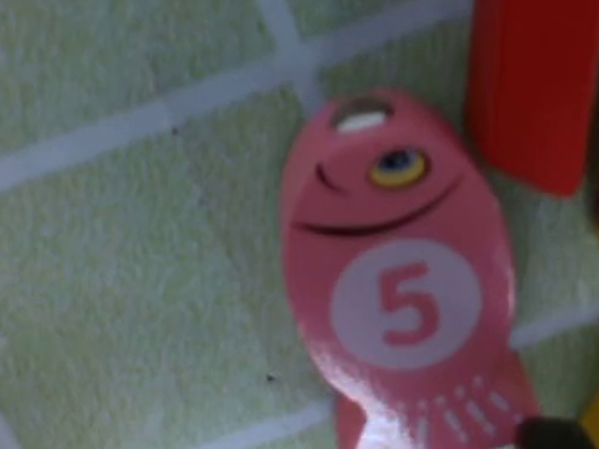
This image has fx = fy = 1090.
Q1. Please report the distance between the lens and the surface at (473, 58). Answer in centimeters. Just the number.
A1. 10.7

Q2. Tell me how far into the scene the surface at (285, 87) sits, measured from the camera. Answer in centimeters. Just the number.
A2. 11.1

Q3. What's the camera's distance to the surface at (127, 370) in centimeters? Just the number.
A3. 12.2

